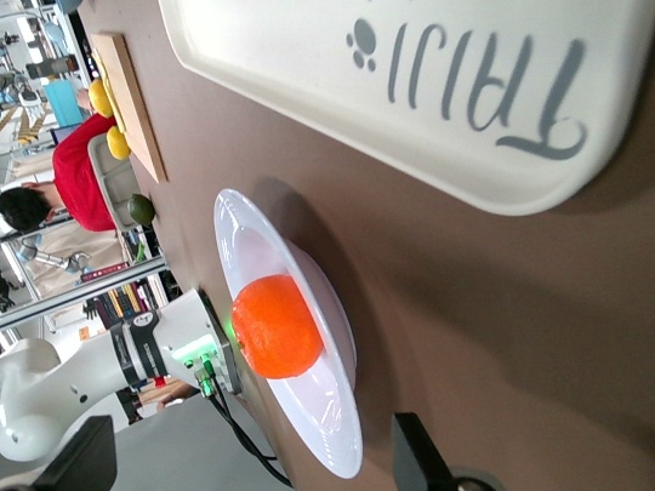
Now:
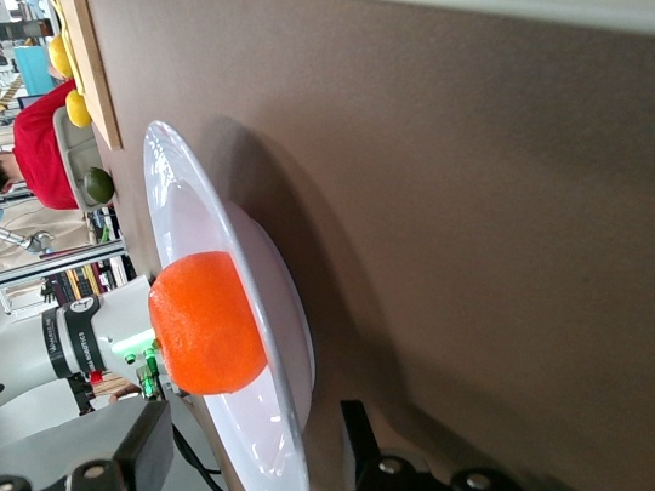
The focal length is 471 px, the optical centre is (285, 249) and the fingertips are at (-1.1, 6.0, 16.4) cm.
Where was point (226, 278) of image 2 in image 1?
[288, 293]
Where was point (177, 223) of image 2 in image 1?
[242, 256]
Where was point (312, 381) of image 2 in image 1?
[357, 365]
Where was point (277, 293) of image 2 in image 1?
[330, 306]
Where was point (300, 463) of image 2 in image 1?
[353, 417]
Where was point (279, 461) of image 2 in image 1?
[338, 423]
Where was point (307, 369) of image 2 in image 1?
[351, 355]
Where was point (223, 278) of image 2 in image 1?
[286, 294]
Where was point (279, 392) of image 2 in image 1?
[336, 368]
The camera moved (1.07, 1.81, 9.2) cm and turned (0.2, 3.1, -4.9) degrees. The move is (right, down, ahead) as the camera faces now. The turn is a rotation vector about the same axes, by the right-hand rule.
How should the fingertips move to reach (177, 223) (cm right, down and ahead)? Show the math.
Match in image 1: (242, 256)
Lens distortion: small
Without the rotation = (242, 256) rotated by (-0.2, -3.1, 4.9) degrees = (216, 253)
Parallax in x = 216 - 177 = 39 px
Pixels from centre = 216 - 285 = -69 px
Depth = (focal length * move right - pixels from centre * move ahead) / parallax = (471 * 1.07 - (-69) * 9.2) / 39 = (503.97 - (-634.8)) / 39 = 1138.77 / 39 = 29.2 cm
Right of the camera = (x - centre x) * depth / focal length = (177 - 285) * 29.2 / 471 = -6.7 cm
Down from the camera = (y - centre y) * depth / focal length = (223 - 249) * 29.2 / 471 = -1.6 cm
From the fingertips = (right, down, depth) - fingertips = (-6.7, -1.6, 29.2) - (-1.1, 6.0, 16.4) = (-5.6, -7.6, 12.8) cm
Would closing now pinch that exact spot? no
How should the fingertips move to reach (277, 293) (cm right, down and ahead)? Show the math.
Match in image 1: (330, 306)
Lens distortion: small
Without the rotation = (330, 306) rotated by (-0.2, -3.1, 4.9) degrees = (299, 310)
Parallax in x = 299 - 277 = 22 px
Pixels from centre = 299 - 285 = 14 px
Depth = (focal length * move right - pixels from centre * move ahead) / parallax = (471 * 1.07 - 14 * 9.2) / 22 = (503.97 - 128.8) / 22 = 375.17 / 22 = 17.1 cm
Right of the camera = (x - centre x) * depth / focal length = (277 - 285) * 17.1 / 471 = -0.3 cm
Down from the camera = (y - centre y) * depth / focal length = (293 - 249) * 17.1 / 471 = 1.6 cm
From the fingertips = (right, down, depth) - fingertips = (-0.3, 1.6, 17.1) - (-1.1, 6.0, 16.4) = (0.8, -4.4, 0.7) cm
Would closing now pinch that exact spot? no
